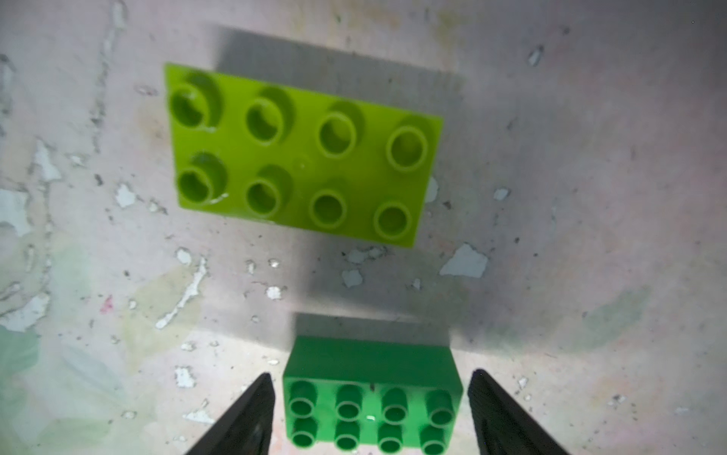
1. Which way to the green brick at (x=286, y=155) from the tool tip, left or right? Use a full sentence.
To bring the tool in line with the green brick at (x=286, y=155), nudge it left.
